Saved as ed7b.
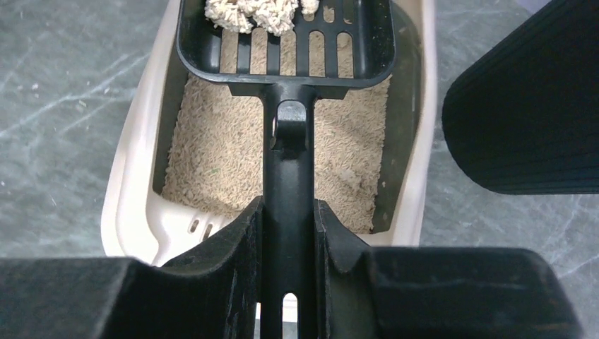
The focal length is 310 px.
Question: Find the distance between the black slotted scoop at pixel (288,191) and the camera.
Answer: Approximately 12.5 cm.

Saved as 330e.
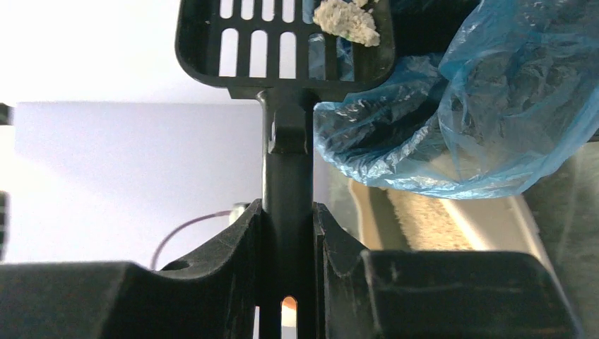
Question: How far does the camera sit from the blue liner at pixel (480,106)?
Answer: Approximately 10.1 cm.

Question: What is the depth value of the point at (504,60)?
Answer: Approximately 9.1 cm.

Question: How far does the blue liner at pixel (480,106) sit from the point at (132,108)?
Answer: Approximately 98.0 cm.

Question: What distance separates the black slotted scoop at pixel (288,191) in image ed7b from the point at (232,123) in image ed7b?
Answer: Approximately 22.4 cm.

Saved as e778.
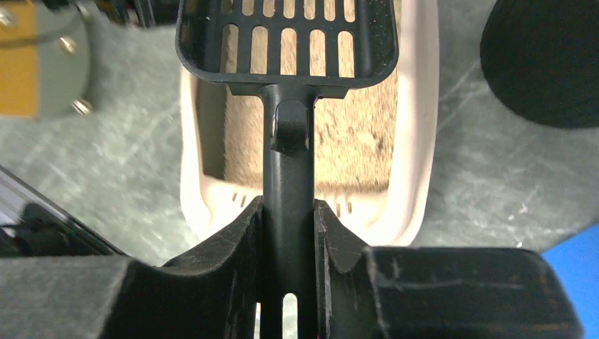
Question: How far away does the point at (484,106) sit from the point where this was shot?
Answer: Approximately 35.4 cm.

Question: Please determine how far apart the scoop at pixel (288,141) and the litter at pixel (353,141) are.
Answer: Approximately 26.8 cm.

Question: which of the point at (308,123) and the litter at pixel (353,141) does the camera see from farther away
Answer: The litter at pixel (353,141).

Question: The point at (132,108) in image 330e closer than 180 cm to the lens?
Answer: Yes.

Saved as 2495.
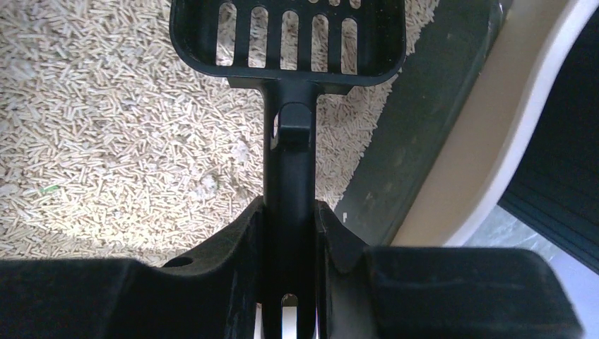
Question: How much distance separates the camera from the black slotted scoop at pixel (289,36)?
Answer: Approximately 16.2 cm.

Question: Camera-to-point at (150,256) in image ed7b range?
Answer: Approximately 23.0 cm.

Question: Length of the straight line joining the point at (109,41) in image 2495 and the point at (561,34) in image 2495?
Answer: Approximately 19.6 cm.

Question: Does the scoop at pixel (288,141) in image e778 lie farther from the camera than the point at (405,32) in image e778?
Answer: No.

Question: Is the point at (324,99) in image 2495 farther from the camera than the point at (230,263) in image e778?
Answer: Yes.

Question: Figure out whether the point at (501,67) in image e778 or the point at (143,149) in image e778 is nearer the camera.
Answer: The point at (501,67) in image e778.

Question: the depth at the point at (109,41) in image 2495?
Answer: Approximately 14.3 cm.

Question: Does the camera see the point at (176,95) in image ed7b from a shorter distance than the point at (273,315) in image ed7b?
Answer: No.

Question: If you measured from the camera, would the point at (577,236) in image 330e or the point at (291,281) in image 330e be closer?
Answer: The point at (291,281) in image 330e.

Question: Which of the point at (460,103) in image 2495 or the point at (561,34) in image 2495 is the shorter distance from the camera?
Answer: The point at (561,34) in image 2495.

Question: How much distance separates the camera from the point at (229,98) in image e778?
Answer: Approximately 41.2 cm.

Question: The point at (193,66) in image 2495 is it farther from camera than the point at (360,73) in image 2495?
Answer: No.

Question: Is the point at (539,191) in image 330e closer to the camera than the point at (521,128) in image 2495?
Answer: No.

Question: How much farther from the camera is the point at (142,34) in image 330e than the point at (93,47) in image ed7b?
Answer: 25.3 cm.

